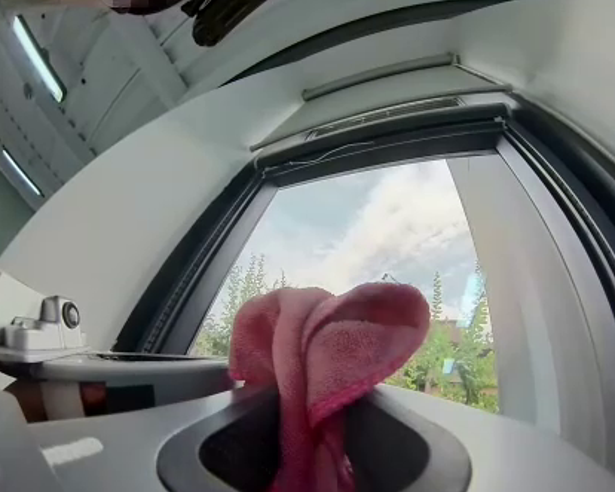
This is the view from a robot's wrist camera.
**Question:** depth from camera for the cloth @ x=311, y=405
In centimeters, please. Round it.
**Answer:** approximately 8cm

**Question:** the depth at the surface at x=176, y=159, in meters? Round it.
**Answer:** approximately 0.47m

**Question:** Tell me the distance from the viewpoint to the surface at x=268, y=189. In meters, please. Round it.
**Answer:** approximately 0.69m

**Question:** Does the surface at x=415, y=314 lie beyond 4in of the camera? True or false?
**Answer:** false

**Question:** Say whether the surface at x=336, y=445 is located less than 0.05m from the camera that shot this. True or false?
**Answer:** false

